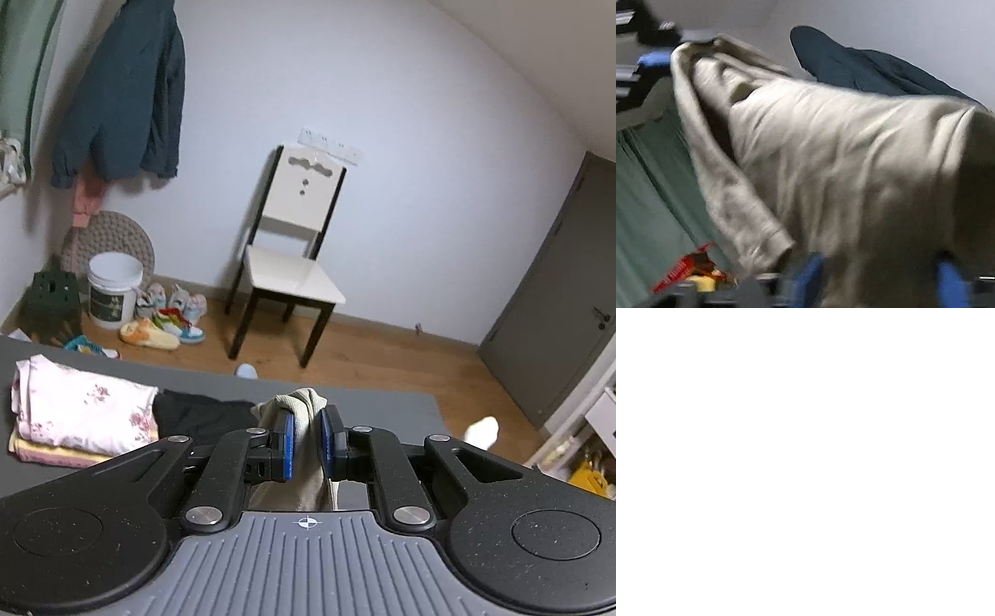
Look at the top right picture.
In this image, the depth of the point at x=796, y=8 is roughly 203.7 cm.
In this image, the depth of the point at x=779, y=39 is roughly 216.3 cm.
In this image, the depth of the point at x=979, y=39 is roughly 151.0 cm.
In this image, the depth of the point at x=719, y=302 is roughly 8.6 cm.
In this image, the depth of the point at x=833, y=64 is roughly 161.2 cm.
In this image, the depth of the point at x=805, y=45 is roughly 175.7 cm.
